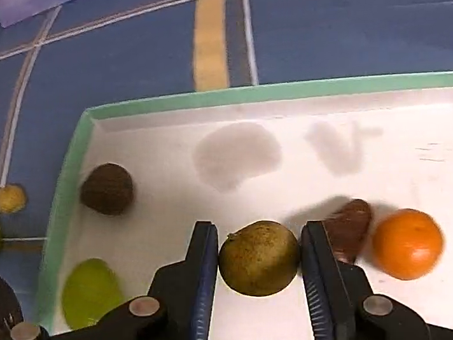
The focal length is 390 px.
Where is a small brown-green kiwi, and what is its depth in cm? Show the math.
Position in the image: (257, 259)
Opposite edges: (248, 224), (271, 294)
Size in pixels = sqrt((271 - 248)^2 + (294 - 224)^2) = 74 px
Physical size ≈ 2.3 cm
Distance = focal length * physical size / size in pixels = 390 * 2.3 / 74 = 12.1 cm
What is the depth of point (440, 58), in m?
0.264
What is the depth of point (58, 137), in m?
0.304
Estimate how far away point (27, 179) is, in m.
0.291
